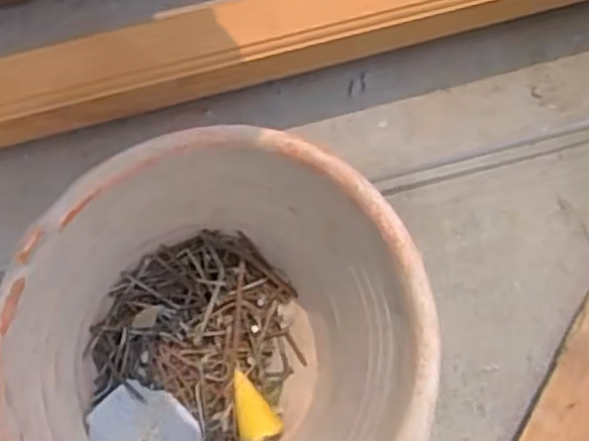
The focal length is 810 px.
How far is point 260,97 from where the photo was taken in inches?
29.63

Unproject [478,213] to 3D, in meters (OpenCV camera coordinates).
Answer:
(0.167, -0.009, 0.772)

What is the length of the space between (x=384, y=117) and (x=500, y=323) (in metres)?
0.203

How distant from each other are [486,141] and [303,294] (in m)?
0.230

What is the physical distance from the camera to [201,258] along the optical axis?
0.679 meters

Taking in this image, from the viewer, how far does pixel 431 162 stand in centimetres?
75.0

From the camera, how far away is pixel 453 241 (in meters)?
0.734

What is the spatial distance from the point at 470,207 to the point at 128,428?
1.164 feet

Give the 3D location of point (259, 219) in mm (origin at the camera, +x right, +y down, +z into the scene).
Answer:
(-29, -2, 646)

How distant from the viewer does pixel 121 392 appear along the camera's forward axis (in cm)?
63.8

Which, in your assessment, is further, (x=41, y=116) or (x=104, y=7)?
(x=104, y=7)

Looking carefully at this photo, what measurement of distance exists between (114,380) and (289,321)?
15.1 centimetres

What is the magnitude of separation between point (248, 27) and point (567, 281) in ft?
1.191

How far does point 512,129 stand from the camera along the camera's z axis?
0.773 meters

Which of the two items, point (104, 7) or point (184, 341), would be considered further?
point (104, 7)

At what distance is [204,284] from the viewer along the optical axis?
2.223 feet

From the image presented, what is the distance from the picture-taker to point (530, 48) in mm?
821

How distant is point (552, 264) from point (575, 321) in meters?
0.052

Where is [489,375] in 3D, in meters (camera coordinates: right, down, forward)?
(0.160, 0.126, 0.723)

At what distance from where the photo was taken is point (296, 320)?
0.700 metres
